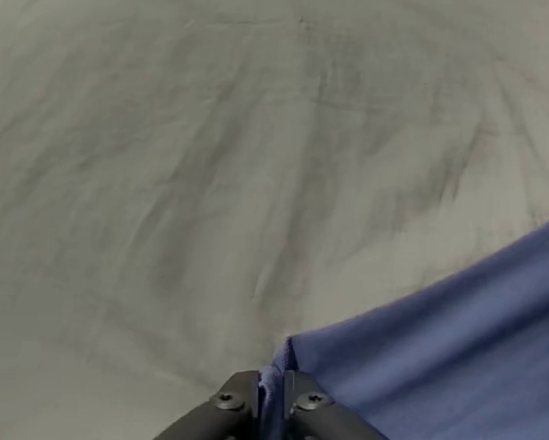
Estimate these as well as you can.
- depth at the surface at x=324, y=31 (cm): 22.5
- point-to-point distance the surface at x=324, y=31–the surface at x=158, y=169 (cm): 14.6
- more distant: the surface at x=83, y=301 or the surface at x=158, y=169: surface at x=158, y=169
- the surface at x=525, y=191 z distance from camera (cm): 14.8
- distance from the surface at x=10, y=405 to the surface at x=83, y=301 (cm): 4.9
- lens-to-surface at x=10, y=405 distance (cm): 10.2
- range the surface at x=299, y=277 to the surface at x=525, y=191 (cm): 11.2
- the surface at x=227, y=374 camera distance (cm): 11.1
